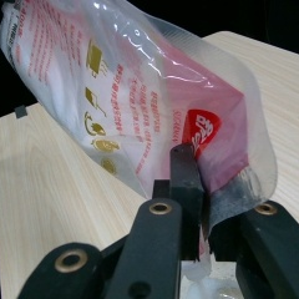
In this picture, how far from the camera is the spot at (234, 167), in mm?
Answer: 78 mm
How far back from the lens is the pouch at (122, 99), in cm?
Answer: 13.4 cm
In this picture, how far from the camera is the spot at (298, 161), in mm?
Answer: 324 mm
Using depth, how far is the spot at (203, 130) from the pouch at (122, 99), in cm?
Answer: 5.1 cm
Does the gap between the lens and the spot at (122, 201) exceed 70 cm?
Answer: no
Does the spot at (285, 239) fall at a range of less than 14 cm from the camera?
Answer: yes
